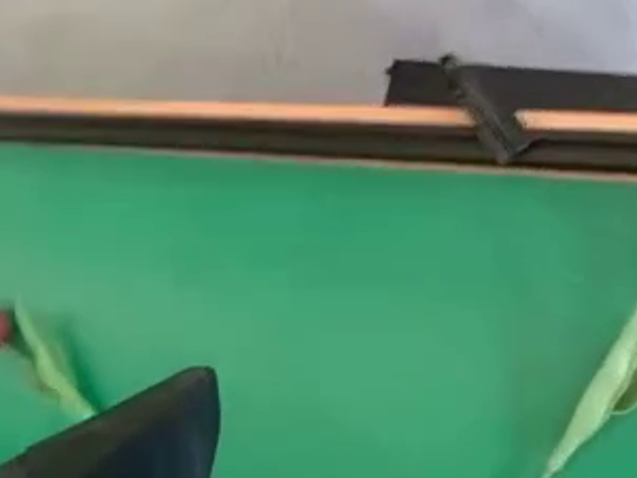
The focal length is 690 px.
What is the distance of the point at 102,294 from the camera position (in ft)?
1.654

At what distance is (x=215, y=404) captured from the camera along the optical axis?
106 millimetres

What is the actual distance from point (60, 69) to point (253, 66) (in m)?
0.526

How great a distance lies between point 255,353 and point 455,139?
7.22 inches

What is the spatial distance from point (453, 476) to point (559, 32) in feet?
3.630

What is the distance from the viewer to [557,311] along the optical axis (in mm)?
374

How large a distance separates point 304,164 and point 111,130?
0.505 ft

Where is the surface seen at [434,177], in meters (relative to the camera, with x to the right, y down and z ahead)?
(0.071, -0.037, 0.421)

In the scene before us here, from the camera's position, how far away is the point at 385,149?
0.429 m

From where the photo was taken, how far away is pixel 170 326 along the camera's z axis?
1.560 feet

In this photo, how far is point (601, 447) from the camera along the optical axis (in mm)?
349

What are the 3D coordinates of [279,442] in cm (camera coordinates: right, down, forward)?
(-2.4, 12.6, 42.5)

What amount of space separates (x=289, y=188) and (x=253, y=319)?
0.089 m

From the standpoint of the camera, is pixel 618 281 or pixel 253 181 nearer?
pixel 618 281

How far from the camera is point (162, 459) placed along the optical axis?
0.277 feet

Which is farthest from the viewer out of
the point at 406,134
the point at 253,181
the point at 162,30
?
the point at 162,30

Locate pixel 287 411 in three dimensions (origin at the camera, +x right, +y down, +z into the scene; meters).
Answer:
(-0.018, 0.107, 0.427)

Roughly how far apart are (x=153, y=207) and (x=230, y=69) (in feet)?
3.621

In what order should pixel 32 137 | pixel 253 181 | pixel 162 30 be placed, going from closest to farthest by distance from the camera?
pixel 253 181 < pixel 32 137 < pixel 162 30

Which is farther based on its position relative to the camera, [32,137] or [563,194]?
[32,137]

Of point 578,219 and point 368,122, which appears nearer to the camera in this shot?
point 578,219

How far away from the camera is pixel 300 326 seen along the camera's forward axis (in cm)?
43.6

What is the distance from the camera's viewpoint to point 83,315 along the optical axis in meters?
0.507
